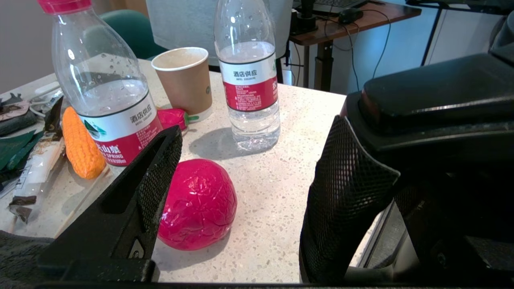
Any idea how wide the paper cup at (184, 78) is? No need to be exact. 7 cm
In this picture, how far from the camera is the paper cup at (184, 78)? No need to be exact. 35 cm
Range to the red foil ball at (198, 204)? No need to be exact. 20 cm
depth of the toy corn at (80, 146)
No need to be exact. 32 cm
